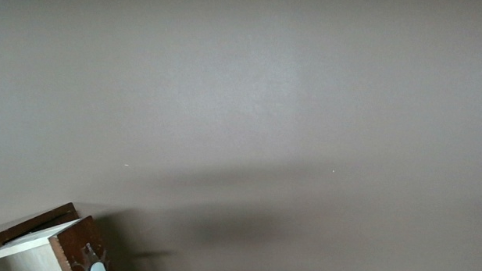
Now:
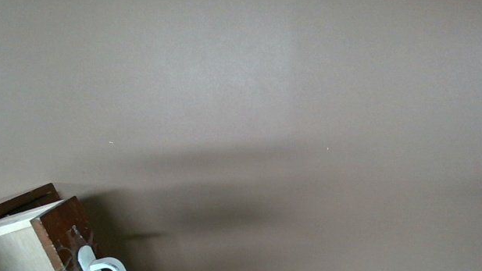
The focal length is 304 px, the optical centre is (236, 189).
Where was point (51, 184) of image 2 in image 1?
[70, 204]
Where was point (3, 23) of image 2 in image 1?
[36, 60]
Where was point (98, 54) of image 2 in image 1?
[116, 84]
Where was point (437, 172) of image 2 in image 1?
[445, 195]
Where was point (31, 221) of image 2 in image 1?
[49, 238]
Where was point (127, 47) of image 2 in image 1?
[143, 78]
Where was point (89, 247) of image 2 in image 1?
[101, 263]
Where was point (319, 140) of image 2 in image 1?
[324, 163]
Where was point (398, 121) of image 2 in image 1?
[403, 145]
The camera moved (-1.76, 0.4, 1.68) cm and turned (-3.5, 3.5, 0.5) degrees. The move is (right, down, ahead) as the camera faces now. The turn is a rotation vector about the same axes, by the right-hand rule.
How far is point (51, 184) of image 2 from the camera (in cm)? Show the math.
Same point in image 1: (70, 204)
Lens distortion: small
Corrected for the turn = (70, 204) rotated by (3.5, -3.5, -0.5) degrees = (45, 187)
Shift in x = 45 - 51 = -6 px, too small to triangulate
Depth ≈ 47.1 cm
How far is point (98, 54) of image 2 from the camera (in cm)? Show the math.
Same point in image 1: (116, 84)
Lens distortion: small
Corrected for the turn = (116, 84) rotated by (3.5, -3.5, -0.5) degrees = (90, 61)
Shift in x = 90 - 98 = -8 px, too small to triangulate
Depth ≈ 42.0 cm
